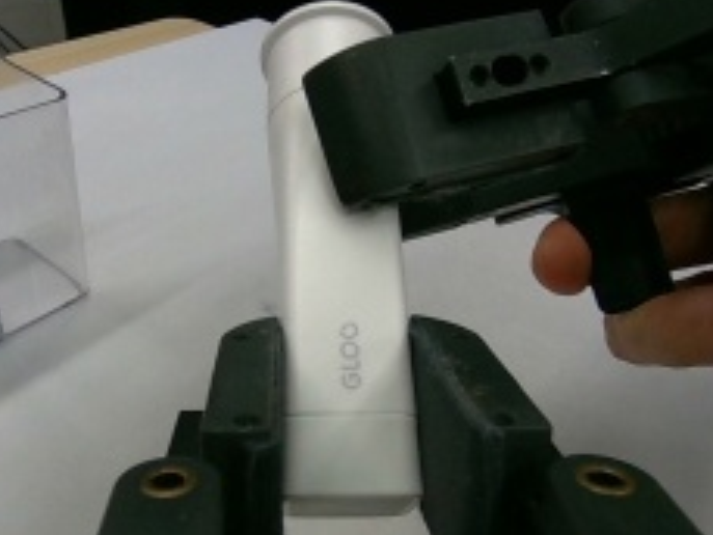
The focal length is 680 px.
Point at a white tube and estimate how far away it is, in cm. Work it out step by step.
Location: (350, 433)
Endpoints: (283, 262), (401, 255)
Apparent size = √((401 − 283)² + (262 − 255)²) = 118 px
Physical size ≈ 1.6 cm
Depth = focal length × physical size ÷ apparent size = 680 × 1.6 ÷ 118 = 9.2 cm
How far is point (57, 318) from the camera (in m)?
0.271
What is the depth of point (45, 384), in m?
0.244
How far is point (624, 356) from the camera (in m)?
0.157
